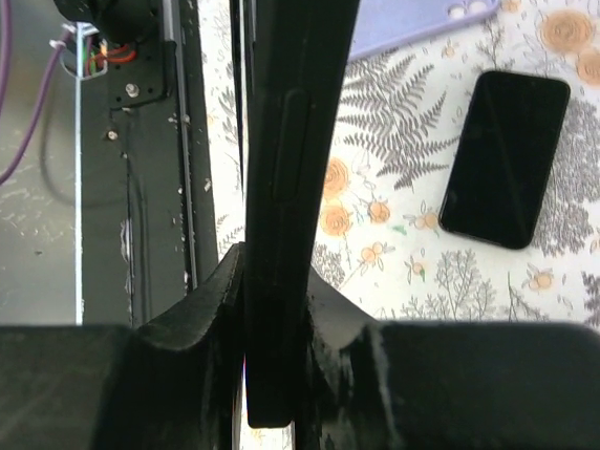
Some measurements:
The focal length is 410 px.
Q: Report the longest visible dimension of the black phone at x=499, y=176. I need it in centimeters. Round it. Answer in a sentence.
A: The longest visible dimension of the black phone at x=499, y=176 is 14 centimeters.
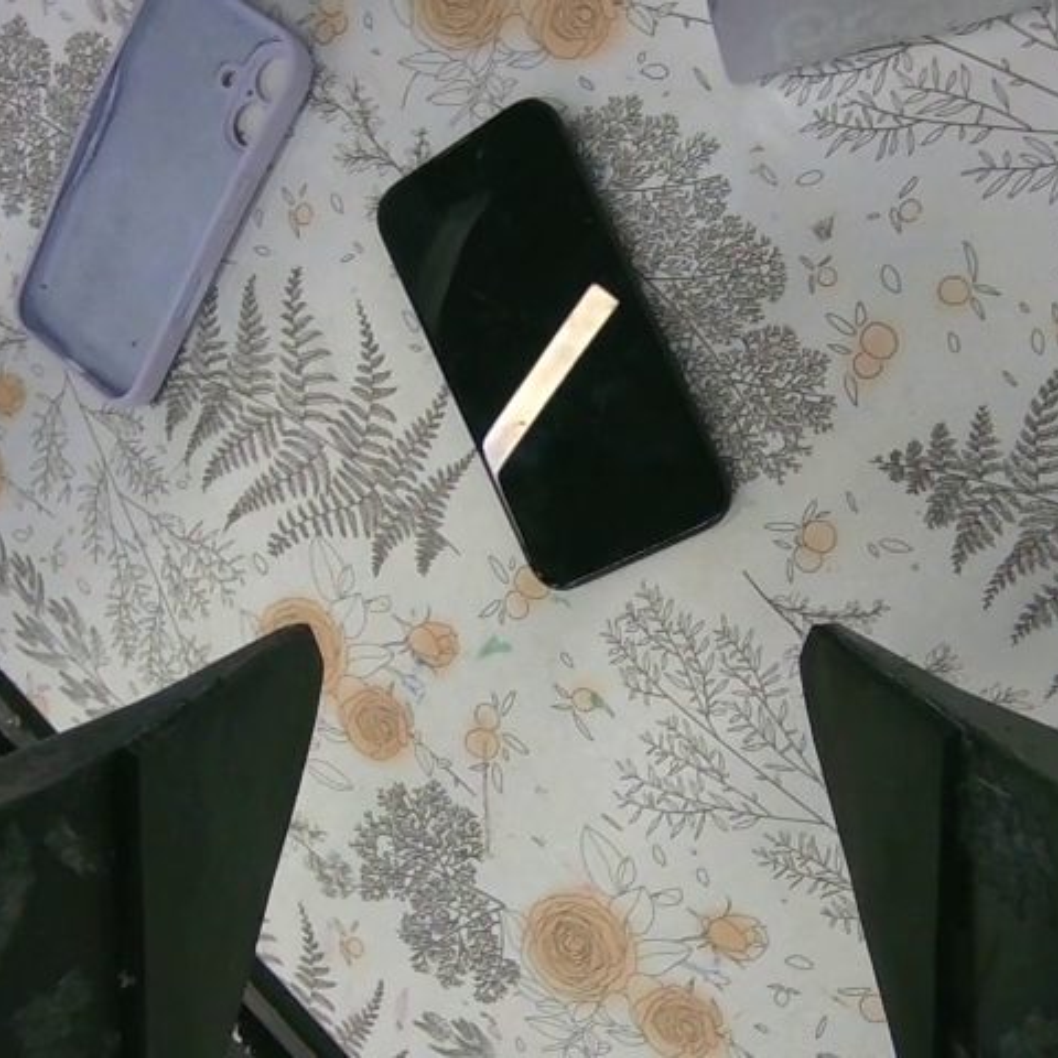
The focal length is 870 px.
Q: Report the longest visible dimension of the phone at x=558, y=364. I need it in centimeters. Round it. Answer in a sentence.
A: The longest visible dimension of the phone at x=558, y=364 is 14 centimeters.
